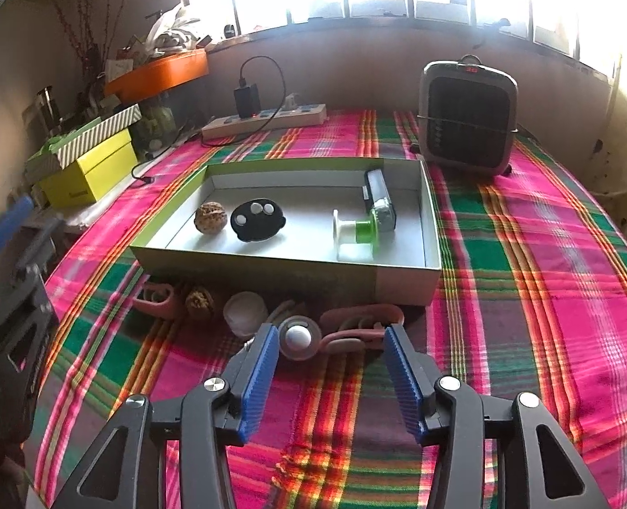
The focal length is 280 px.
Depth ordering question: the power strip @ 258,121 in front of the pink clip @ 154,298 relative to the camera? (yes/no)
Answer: no
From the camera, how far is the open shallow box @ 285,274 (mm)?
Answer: The open shallow box @ 285,274 sits about 173 mm away.
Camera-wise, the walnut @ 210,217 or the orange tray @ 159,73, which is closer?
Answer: the walnut
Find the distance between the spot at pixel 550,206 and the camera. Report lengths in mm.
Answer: Close to 229 mm.
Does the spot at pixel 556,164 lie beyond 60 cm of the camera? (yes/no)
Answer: no
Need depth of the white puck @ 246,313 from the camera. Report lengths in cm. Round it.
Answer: 16 cm, roughly.
